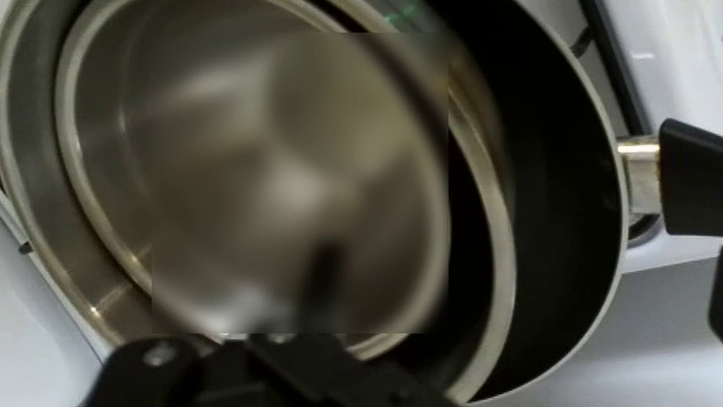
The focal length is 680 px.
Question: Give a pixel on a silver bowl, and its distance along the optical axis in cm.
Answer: x=253, y=161, 33 centimeters

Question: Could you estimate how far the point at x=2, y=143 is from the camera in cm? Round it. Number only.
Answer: 28

